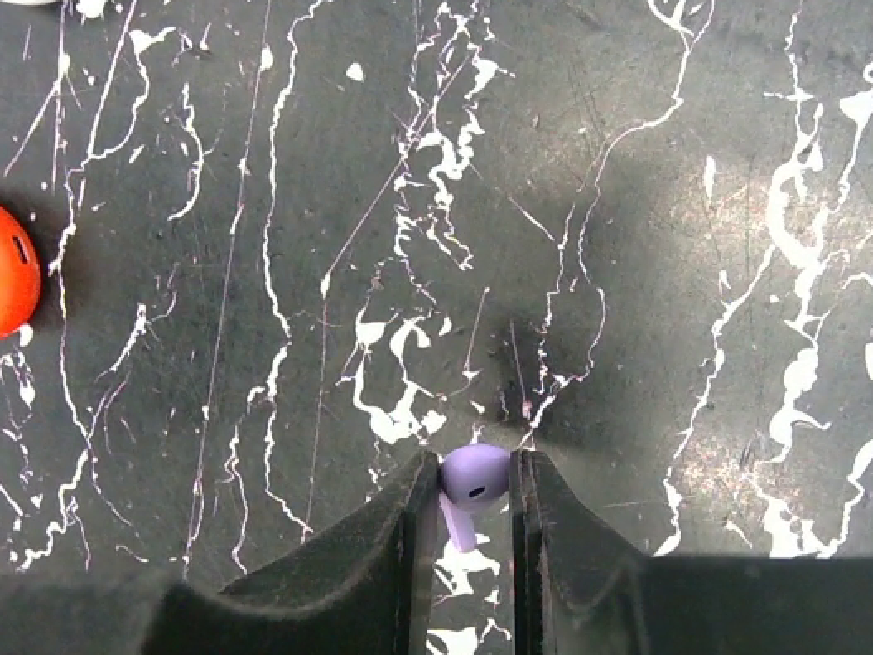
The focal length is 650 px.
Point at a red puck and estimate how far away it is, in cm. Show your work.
Location: (0, 267)
Edges: (11, 214), (11, 334)
Apparent size = 334 - 214 = 120 px
True size: about 3.8 cm
Distance = focal length * true size / apparent size = 650 * 3.8 / 120 = 20.6 cm
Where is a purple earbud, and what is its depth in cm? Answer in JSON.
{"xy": [474, 476], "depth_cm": 14.3}
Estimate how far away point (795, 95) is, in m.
0.167
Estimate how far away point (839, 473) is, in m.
0.191
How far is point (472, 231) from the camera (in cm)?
18.9
